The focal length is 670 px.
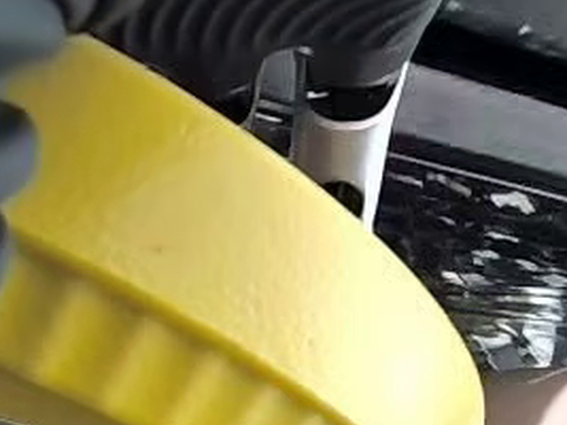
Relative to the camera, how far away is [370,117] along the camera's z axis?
140mm

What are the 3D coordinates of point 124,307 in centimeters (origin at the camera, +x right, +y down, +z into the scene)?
(-2.1, 1.2, 8.6)

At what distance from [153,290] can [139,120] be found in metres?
0.022

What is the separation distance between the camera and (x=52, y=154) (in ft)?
0.272

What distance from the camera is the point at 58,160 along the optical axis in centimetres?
8.3

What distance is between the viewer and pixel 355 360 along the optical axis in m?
0.103

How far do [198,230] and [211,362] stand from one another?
0.061 ft

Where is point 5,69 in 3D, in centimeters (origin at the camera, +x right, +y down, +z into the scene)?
(-2.4, -1.2, 5.8)

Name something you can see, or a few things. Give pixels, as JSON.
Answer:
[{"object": "yellow fluted dish", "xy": [221, 381]}]

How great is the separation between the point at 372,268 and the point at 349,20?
35 millimetres

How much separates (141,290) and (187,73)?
34 mm

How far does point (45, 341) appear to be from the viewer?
0.086 meters

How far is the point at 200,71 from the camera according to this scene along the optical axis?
0.333 ft

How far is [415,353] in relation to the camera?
0.376 feet

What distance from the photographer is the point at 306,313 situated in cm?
9.8

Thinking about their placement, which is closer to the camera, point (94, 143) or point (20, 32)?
point (20, 32)
